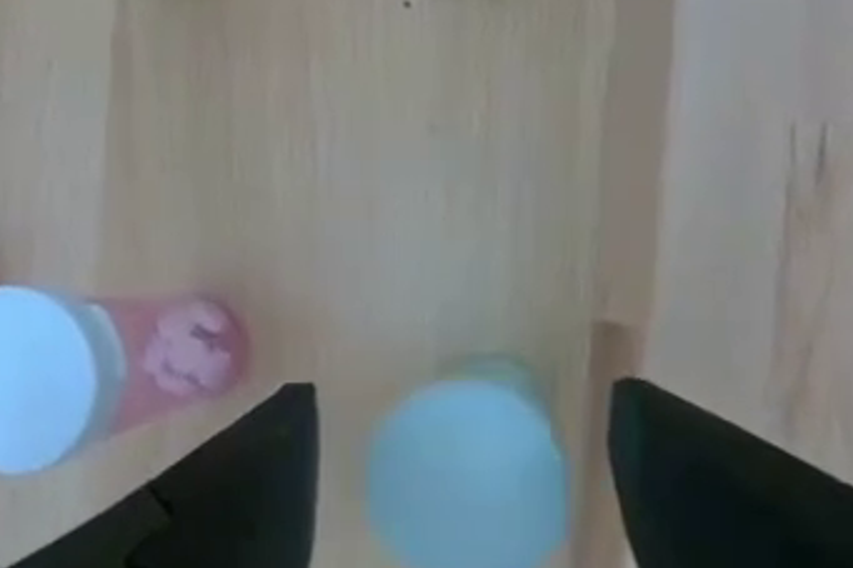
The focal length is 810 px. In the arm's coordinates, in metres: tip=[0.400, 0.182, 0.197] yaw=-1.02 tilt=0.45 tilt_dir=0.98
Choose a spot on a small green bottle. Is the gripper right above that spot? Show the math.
Small green bottle: at (466, 479)
Going straight down, the gripper lands at: (463, 420)
Gap right in the image ≈ 0.003 m
Gap up in the image ≈ -0.005 m
Image right, in the arm's axes = (cos(yaw), sin(yaw)) = (cos(-1.02), sin(-1.02)) = (0.523, -0.852)
Image up, in the arm's axes = (-sin(yaw), cos(yaw)) = (0.852, 0.523)
Move = gap right × image right + gap up × image up = 0.003 × (0.523, -0.852) + (-0.005) × (0.852, 0.523) = (-0.003, -0.005) m
Goal = tip + move = (0.400, 0.182) + (-0.003, -0.005) = (0.397, 0.177) m
Distance to move = √((-0.003)² + (-0.005)²) = 0.006 m
Lined up (within 0.02 m)? 0.006 < 0.02, so yes
